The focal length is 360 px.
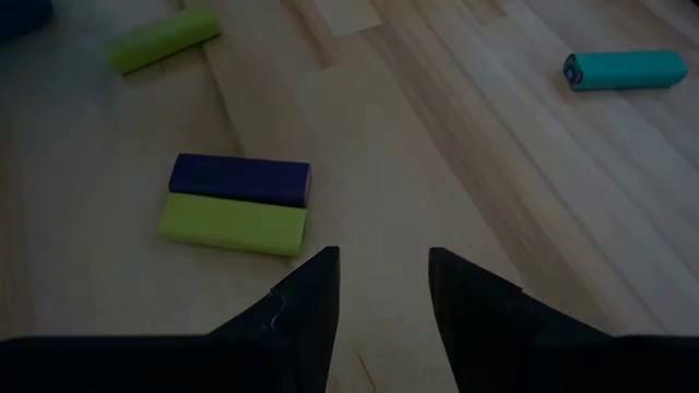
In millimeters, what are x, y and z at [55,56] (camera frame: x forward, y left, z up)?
(249, 212, 102)

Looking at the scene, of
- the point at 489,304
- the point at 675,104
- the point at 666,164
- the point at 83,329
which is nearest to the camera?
the point at 489,304

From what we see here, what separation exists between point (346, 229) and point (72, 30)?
0.258 m

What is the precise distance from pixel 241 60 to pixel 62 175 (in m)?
0.133

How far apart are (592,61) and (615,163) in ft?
0.245

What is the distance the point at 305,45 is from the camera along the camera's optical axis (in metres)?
0.260

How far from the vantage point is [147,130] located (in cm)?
22.4

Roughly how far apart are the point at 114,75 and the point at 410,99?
0.205m

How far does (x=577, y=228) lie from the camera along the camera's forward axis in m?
0.202

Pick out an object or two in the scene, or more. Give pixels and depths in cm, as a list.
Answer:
- cyan block (625,71): 23.9 cm
- purple block (240,178): 19.5 cm
- yellow-green block (232,223): 18.3 cm

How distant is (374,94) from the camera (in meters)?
0.241

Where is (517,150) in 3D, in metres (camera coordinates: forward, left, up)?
(0.225, -0.105, 0.031)

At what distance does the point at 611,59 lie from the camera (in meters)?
0.243

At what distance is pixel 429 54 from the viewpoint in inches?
10.21

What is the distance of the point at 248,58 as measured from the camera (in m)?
0.253

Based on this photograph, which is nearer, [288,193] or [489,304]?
[489,304]

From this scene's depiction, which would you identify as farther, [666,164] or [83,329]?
[666,164]

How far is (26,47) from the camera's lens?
25.2cm
